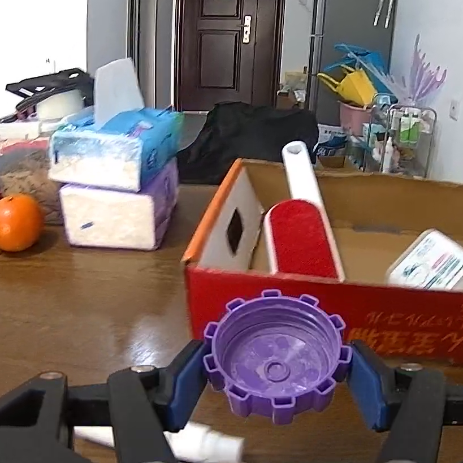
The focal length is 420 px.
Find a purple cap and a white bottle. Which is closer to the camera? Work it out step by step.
Purple cap: at (279, 357), depth ≈ 14.7 cm
White bottle: at (436, 263), depth ≈ 31.4 cm
Comparison: 14.7 < 31.4
Answer: purple cap
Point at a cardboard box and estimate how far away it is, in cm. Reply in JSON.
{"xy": [376, 214], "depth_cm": 47.3}
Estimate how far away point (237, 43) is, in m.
4.177
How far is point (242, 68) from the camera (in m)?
4.303
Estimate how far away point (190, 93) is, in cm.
442.4
